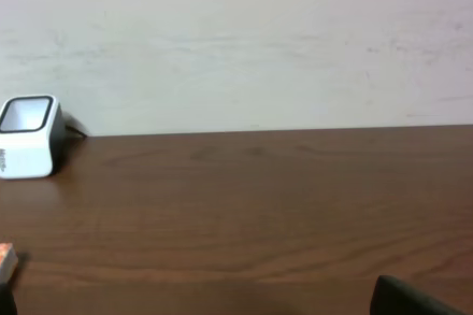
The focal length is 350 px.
Hey, the gripper's getting a bit close to the white barcode scanner — which way should it scoot sideways to back off? Answer in JSON.
Answer:
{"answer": "right"}
Does forward motion of 0.21 meters put the gripper's fingertips on the far side of the point level with the white barcode scanner? Answer in JSON.
Answer:
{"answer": false}
